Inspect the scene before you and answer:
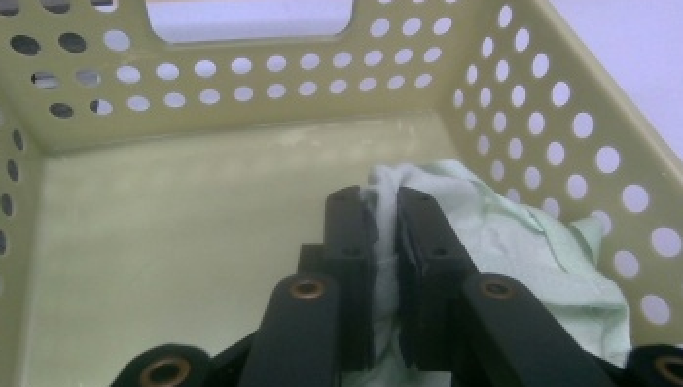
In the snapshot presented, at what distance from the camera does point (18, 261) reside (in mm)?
148

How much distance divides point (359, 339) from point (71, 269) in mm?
134

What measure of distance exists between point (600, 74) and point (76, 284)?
19.9 cm

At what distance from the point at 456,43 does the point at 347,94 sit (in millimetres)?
57

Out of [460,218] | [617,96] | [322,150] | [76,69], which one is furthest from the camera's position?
[322,150]

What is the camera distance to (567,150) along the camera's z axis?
15.2 centimetres

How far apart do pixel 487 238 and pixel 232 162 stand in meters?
0.125

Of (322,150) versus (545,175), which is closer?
(545,175)

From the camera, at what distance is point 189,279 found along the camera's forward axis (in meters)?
0.165

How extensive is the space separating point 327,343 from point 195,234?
131 mm

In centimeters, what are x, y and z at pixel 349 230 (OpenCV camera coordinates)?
(0.2, 0.8, 8.7)

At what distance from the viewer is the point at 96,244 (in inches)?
6.51

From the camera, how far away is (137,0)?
0.149m

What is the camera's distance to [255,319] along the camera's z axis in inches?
6.30

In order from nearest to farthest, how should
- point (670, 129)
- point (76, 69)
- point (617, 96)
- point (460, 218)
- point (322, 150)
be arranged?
point (460, 218) → point (617, 96) → point (76, 69) → point (322, 150) → point (670, 129)

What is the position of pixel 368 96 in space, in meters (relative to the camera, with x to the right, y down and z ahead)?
(0.014, -0.049, 0.214)

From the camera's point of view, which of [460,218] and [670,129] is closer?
[460,218]

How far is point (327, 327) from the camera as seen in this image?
61 millimetres

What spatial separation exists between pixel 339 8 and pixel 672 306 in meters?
0.238

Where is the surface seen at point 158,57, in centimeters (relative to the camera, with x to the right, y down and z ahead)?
(-7.3, -5.4, 16.7)

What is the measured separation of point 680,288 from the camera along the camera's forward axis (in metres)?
0.120

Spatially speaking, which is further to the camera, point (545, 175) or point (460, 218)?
point (545, 175)

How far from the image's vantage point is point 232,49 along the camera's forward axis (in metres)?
0.173
